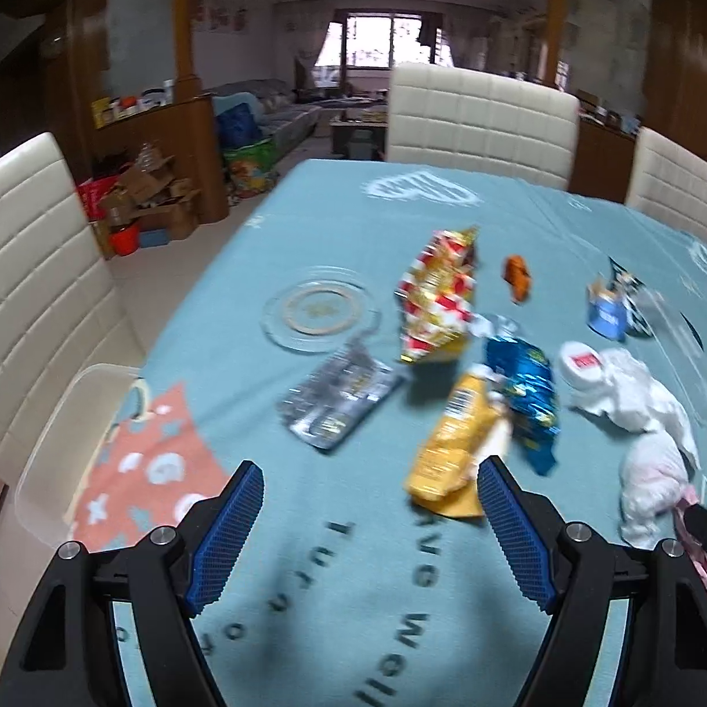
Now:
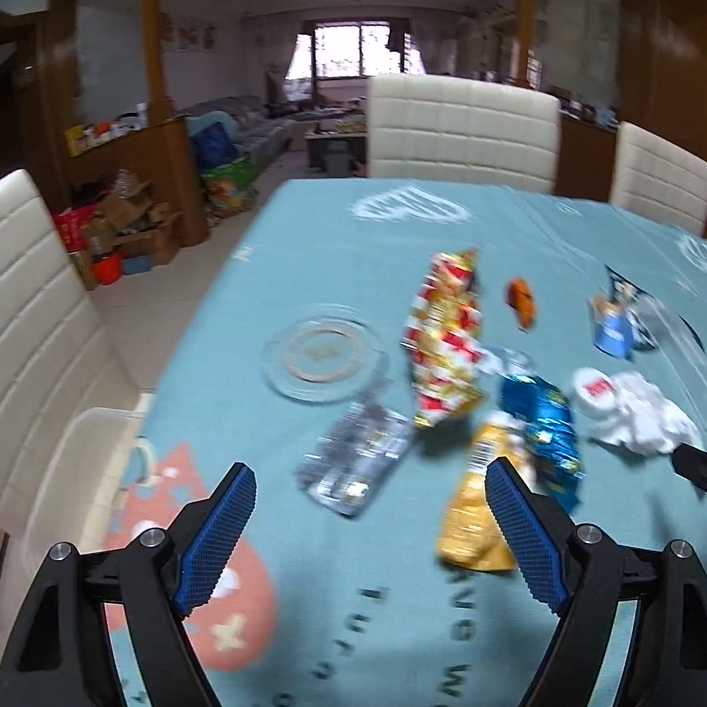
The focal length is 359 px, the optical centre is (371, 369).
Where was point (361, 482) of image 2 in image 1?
[341, 420]
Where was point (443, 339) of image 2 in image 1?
[436, 300]
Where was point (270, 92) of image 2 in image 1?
[298, 77]
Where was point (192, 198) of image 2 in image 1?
[213, 177]
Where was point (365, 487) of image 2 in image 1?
[343, 424]
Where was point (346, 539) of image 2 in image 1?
[319, 473]
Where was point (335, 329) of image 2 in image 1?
[335, 290]
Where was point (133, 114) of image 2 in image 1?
[159, 90]
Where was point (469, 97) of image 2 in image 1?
[490, 91]
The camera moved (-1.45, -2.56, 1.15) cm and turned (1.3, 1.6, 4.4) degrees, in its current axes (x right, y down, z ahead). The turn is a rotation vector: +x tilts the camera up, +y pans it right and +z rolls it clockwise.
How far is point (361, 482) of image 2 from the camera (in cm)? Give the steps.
Match in image 1: (341, 420)
Lens distortion: small
With the camera's turn undone = (341, 420) rotated by (-1.3, -1.6, -4.4) degrees = (335, 431)
Shift in y = 431 - 482 = -51 px
Pixels from centre = 431 - 369 = 62 px
Depth = (focal length · move down - pixels from centre · move ahead) / shift = (359 · (-2.56) - 62 · 1.15) / (-51) = (-919.04 - 71.3) / (-51) = -990.34 / (-51) = 19.4 cm
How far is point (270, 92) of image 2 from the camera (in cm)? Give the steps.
Match in image 1: (298, 77)
Lens distortion: too large to triangulate
Depth by eye ≈ 417.5 cm
